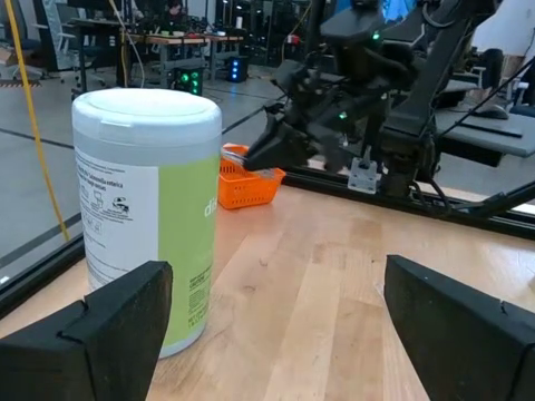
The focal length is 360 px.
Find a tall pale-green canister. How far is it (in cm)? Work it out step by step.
Location: (146, 223)
Opposite edges: (81, 223), (214, 223)
Apparent size = 214 - 81 = 133 px
Physical size ≈ 10.0 cm
Depth = focal length · physical size / apparent size = 360 · 10.0 / 133 = 27.1 cm
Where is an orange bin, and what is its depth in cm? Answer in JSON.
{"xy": [246, 183], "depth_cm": 56.7}
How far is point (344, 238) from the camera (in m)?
0.54
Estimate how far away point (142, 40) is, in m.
3.72
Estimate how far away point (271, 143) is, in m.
0.45
